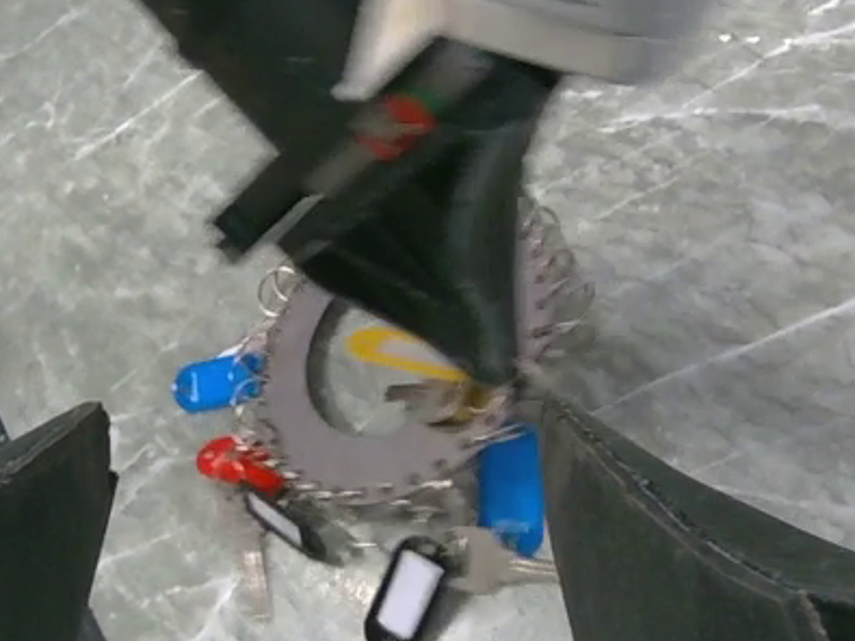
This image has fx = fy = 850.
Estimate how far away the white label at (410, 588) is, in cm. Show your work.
Physical size ≈ 2.8 cm
Edges: (391, 632), (423, 559)
Size in pixels = sqrt((423 - 391)^2 + (632 - 559)^2) = 80 px
Depth = focal length * physical size / size in pixels = 850 * 2.8 / 80 = 29.8 cm
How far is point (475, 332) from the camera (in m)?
0.258
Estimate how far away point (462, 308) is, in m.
0.251
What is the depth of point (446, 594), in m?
0.304
